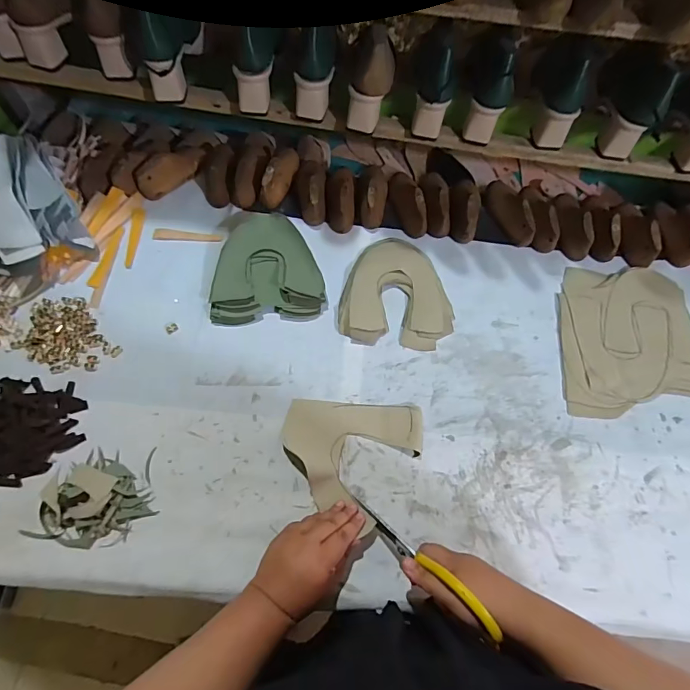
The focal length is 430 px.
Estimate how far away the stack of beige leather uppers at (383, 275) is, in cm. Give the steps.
Endpoints: (337, 309), (453, 309)
Physical size ≈ 18.4 cm
Size in the image = 453 − 337 = 116 px
Distance = focal length × physical size / size in the image = 430 × 18.4 / 116 = 68.2 cm
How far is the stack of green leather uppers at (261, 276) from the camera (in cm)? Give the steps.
Endpoints: (209, 296), (326, 296)
Physical size ≈ 18.7 cm
Size in the image = 326 − 209 = 117 px
Distance = focal length × physical size / size in the image = 430 × 18.7 / 117 = 68.7 cm
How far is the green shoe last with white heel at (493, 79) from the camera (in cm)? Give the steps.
Endpoints: (505, 28), (481, 145)
Physical size ≈ 18.0 cm
Size in the image = √((505 − 481)² + (145 − 28)²) = 119 px
Distance = focal length × physical size / size in the image = 430 × 18.0 / 119 = 65.0 cm
